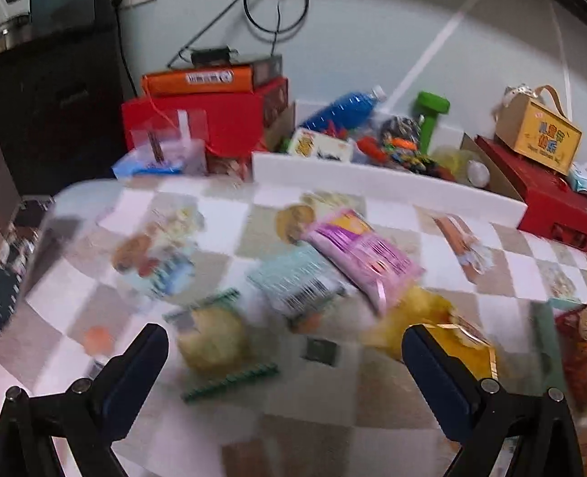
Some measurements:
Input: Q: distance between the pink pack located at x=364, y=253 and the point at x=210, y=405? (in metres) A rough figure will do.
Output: 0.16 meters.
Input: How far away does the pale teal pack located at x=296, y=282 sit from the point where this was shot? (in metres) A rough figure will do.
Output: 0.21 meters.
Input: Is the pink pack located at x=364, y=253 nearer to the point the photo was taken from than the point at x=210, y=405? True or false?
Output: False.
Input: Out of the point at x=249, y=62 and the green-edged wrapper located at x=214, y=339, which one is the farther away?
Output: The point at x=249, y=62.
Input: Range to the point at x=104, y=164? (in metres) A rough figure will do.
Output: 0.45 meters.
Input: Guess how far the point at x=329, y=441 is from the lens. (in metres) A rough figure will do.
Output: 0.14 meters.
